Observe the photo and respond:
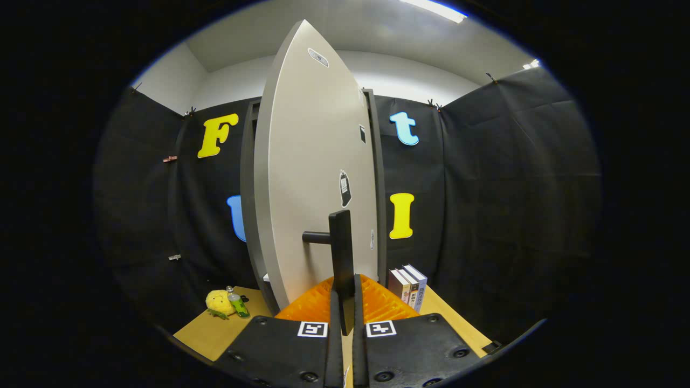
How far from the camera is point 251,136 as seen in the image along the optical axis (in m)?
0.413

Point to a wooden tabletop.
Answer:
(213,331)

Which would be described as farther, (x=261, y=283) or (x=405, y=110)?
(x=405, y=110)

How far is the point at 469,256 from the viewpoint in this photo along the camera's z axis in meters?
0.834

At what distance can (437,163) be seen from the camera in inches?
39.59

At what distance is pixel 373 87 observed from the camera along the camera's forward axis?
0.968 metres

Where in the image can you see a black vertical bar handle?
(341, 242)

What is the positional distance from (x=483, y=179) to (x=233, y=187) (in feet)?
4.480

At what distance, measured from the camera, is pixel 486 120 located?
0.669 m

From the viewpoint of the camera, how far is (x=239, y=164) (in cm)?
80.0

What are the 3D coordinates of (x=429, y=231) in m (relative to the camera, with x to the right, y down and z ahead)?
(0.497, 0.221, 1.008)

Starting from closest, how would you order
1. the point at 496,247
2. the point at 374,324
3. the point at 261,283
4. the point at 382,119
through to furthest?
the point at 374,324 < the point at 261,283 < the point at 496,247 < the point at 382,119

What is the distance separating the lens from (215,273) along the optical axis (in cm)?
76.4

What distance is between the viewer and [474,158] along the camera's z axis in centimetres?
81.2

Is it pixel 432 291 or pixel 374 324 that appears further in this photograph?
pixel 432 291

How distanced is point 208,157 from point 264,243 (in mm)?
1062

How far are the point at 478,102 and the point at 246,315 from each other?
5.723ft

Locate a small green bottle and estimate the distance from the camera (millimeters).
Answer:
(237,305), 480 millimeters

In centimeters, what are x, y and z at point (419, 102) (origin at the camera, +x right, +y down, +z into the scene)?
(49.2, -79.6, 98.4)

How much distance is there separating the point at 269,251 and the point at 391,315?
3.48 inches
